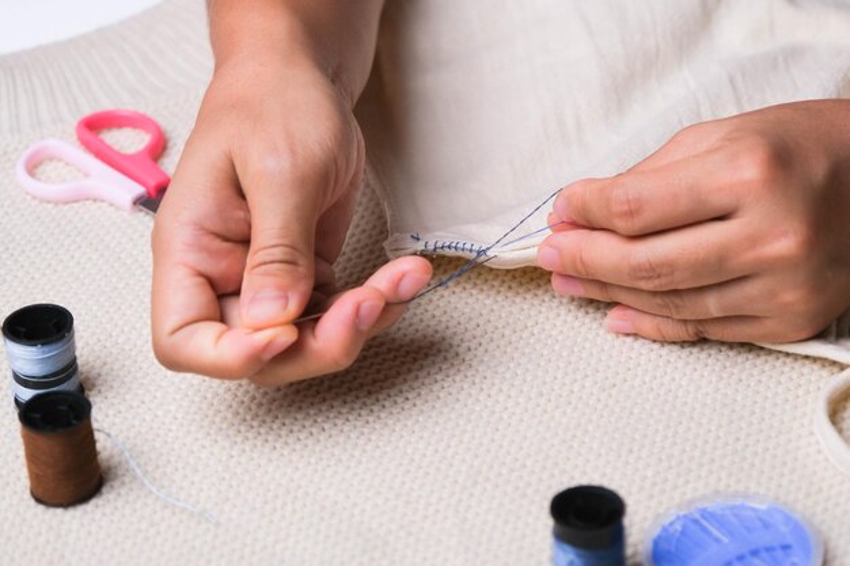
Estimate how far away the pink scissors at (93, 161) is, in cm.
76.1
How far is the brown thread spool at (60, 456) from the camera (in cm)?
61.0
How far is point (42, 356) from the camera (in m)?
0.64
